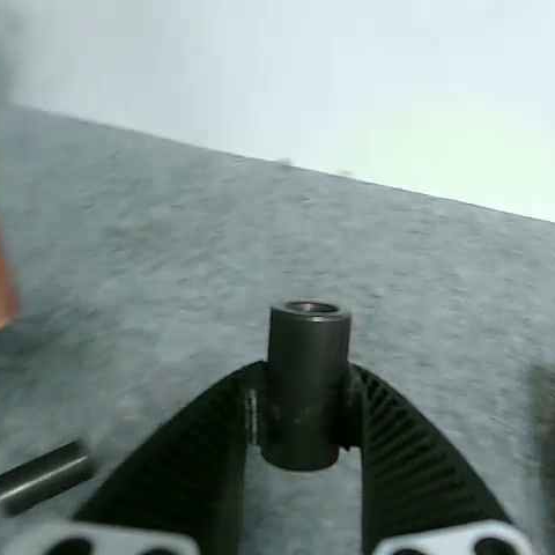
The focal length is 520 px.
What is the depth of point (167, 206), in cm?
42.2
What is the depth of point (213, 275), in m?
0.35
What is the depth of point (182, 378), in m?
0.27
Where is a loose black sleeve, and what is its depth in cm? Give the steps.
Location: (43, 476)
Opposite edges: (33, 458), (53, 496)
Apparent span = √((53 − 33)² + (496 − 458)²) = 43 px
True span ≈ 1.7 cm
Depth = focal length × true span ÷ apparent span = 520 × 1.7 ÷ 43 = 20.6 cm
